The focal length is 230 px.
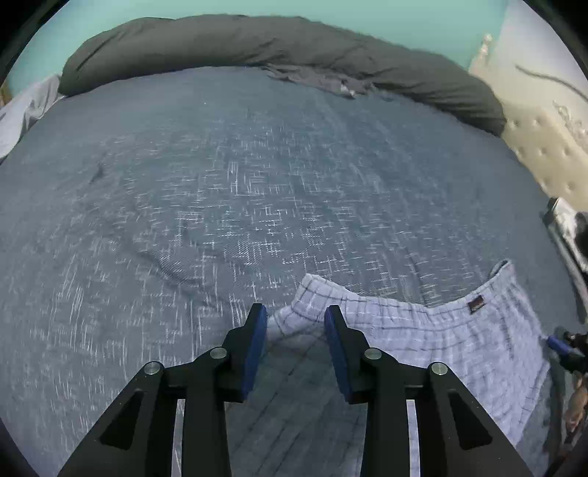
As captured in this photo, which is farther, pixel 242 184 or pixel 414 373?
pixel 242 184

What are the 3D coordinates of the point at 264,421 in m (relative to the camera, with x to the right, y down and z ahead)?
(-0.014, 0.085, 0.087)

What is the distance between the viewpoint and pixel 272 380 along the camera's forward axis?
0.329 feet

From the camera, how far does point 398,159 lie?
0.835ft

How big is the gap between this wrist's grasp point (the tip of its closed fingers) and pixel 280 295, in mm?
11

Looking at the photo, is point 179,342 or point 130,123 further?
point 130,123

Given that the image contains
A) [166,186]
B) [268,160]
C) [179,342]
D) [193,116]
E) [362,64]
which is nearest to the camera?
[179,342]

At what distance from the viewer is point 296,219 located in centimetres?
16.1

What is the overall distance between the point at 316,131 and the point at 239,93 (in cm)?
17.2

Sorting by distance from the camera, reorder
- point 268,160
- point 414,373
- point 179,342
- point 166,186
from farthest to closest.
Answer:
point 268,160 → point 166,186 → point 179,342 → point 414,373

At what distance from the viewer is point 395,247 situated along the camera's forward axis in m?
0.164

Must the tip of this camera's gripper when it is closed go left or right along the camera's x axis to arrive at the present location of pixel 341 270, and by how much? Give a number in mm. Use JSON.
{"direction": "right", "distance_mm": 32}

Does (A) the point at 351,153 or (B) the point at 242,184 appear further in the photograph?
(A) the point at 351,153

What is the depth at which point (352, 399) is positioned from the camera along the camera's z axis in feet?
0.197

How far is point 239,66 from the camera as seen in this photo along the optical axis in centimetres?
42.5

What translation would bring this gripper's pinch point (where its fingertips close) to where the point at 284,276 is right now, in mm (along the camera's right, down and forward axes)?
(-5, -18, 4)

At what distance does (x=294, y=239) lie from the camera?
0.151 meters

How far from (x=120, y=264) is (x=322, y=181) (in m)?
0.173

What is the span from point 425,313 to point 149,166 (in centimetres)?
26.2

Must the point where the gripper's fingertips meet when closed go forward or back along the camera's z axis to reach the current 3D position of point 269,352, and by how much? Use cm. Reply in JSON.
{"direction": "back", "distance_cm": 2.2}

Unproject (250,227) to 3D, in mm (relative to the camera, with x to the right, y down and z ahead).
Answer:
(-29, -14, 150)

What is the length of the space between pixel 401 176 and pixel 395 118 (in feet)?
0.829

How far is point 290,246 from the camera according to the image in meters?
0.147

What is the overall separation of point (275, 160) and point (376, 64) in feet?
1.979

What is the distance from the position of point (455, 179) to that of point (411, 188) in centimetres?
14.1

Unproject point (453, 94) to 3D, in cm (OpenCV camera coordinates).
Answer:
(56.8, -54.9, 49.8)

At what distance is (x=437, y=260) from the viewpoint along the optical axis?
0.165m
